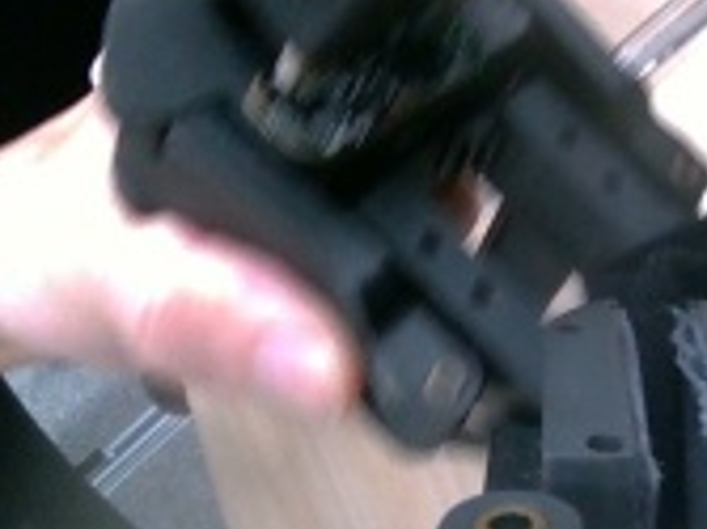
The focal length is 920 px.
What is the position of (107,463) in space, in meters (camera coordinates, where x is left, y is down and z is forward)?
(0.360, 0.305, 1.500)

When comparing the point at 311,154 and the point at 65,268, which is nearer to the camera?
the point at 311,154

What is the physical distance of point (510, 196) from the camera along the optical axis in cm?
15.2

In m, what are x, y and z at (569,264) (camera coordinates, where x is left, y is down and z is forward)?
(-0.036, 0.000, 0.152)

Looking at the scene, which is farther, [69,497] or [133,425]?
[133,425]

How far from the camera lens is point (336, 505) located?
22.8 cm

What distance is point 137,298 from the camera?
13.9 cm

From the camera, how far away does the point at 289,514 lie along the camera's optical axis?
0.237 meters

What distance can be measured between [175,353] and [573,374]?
6.6cm

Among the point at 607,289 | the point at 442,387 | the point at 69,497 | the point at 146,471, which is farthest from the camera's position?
the point at 146,471

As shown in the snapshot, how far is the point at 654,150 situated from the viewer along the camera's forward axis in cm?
14.6

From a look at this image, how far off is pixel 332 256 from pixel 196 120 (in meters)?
0.026

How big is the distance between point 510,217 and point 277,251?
0.048 meters

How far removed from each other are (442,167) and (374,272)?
0.102 feet

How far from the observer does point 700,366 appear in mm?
92

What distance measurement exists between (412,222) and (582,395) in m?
0.053

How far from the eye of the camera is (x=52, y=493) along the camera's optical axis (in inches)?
19.27

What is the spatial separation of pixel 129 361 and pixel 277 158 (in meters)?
0.043

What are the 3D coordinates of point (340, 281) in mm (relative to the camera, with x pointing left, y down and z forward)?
(1, 2, 124)

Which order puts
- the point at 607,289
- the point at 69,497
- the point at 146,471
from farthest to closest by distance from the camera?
1. the point at 146,471
2. the point at 69,497
3. the point at 607,289

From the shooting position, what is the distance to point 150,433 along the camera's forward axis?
4.849 ft

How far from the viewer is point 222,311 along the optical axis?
5.08 inches
